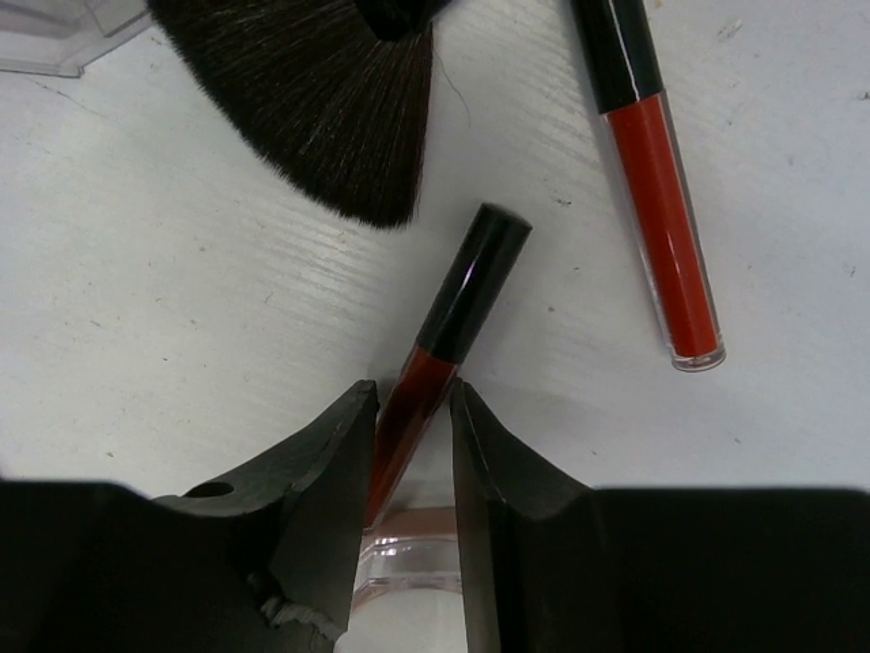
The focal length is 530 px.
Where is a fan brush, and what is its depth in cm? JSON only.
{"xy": [321, 82], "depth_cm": 11.0}
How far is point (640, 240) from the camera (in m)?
0.127
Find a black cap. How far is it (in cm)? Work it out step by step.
Position in the image: (496, 237)
Edge pixels: (436, 356), (508, 213)
Size in pixels = sqrt((508 - 436)**2 + (356 - 213)**2) = 160 px
True size ~ 3.9 cm
Depth = focal length * true size / size in pixels = 530 * 3.9 / 160 = 12.9 cm
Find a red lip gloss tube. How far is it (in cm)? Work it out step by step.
Position in the image: (612, 26)
Edge pixels: (628, 187), (682, 173)
Size in pixels = sqrt((682 - 628)**2 + (187 - 173)**2) = 56 px
True size ~ 1.2 cm
Depth = focal length * true size / size in pixels = 530 * 1.2 / 56 = 11.4 cm
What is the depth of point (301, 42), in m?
0.106
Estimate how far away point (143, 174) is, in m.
0.133
